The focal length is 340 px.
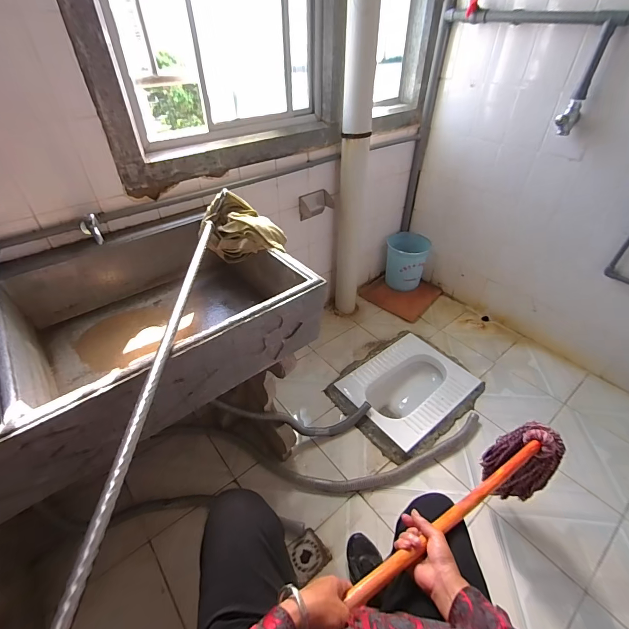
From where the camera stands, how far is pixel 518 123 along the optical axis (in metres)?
1.40

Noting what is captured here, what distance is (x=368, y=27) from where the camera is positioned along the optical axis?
42.86 inches

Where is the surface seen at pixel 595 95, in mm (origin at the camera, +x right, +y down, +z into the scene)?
(952, -744, 1167)

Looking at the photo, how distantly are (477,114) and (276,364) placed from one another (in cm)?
143.7

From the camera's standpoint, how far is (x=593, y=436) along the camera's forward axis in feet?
4.39

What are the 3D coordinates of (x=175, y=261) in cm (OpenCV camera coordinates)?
(-45.2, -17.3, 111.9)

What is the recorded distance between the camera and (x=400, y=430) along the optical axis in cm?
134.3

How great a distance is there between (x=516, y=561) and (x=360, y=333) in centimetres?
104.4

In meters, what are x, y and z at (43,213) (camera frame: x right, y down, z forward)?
(-0.718, -0.267, 0.913)

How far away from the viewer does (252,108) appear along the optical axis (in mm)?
1171

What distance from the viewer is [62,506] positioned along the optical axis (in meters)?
0.94

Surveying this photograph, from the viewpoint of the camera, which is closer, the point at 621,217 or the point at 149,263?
the point at 149,263

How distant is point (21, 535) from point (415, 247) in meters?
1.89

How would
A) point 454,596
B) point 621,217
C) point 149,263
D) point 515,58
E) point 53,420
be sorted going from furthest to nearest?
point 515,58, point 621,217, point 149,263, point 53,420, point 454,596

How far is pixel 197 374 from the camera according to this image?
2.367 feet

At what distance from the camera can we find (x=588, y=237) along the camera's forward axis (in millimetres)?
1315

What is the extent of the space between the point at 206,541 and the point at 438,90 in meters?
1.87

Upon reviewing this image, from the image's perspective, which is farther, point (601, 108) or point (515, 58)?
point (515, 58)

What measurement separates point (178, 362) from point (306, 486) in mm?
769

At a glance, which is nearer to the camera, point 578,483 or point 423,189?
point 578,483

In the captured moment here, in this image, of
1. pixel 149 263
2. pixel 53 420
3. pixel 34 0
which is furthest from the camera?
pixel 149 263

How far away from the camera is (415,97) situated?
5.249 ft

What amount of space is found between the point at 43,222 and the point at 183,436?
34.60 inches
